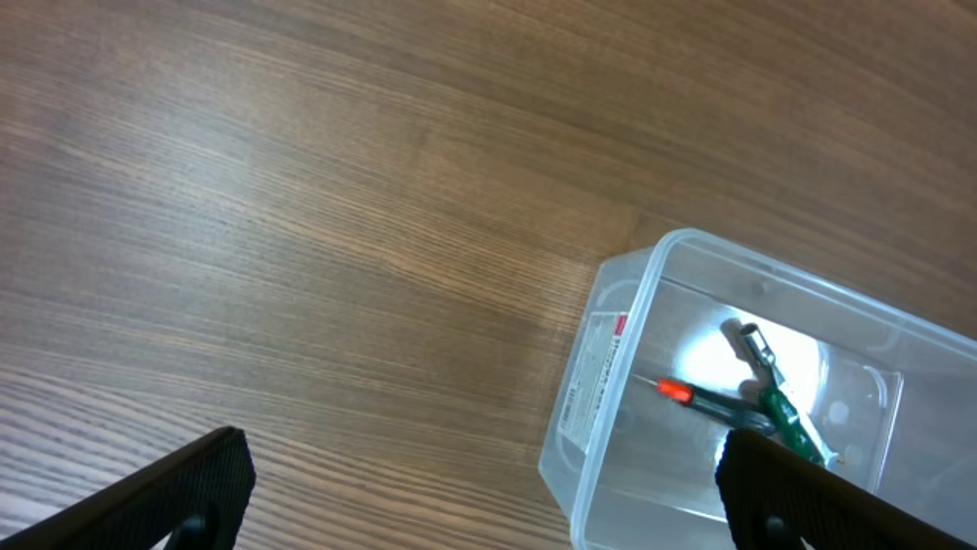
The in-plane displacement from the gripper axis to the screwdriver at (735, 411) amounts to 18.5 centimeters right and 18.3 centimeters down.
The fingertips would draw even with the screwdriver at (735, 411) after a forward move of 21.9 centimeters.
